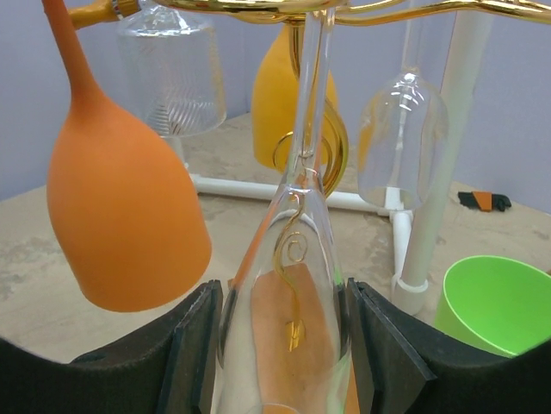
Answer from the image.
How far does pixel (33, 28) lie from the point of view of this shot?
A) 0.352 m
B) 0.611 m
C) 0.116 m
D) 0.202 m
B
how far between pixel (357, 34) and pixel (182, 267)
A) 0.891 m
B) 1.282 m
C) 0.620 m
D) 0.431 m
C
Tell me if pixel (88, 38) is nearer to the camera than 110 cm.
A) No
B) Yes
B
